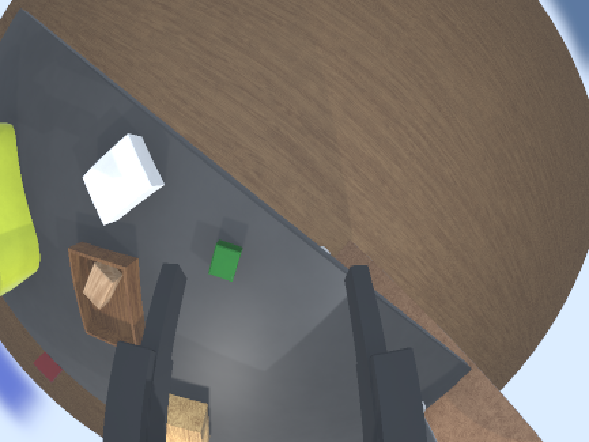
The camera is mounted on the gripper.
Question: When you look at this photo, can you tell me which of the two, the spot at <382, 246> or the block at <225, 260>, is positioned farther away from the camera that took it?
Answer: spot at <382, 246>

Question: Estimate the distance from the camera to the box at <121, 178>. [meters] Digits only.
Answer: 0.161

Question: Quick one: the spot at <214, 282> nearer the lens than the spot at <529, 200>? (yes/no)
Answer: Yes

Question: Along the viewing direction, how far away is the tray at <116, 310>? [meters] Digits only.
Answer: 0.209

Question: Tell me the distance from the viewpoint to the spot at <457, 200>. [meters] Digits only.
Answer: 1.157

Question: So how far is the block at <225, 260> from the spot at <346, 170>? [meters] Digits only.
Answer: 0.971

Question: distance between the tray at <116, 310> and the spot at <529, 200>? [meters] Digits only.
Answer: 2.389

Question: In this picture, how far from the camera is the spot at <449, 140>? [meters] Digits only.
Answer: 1.080

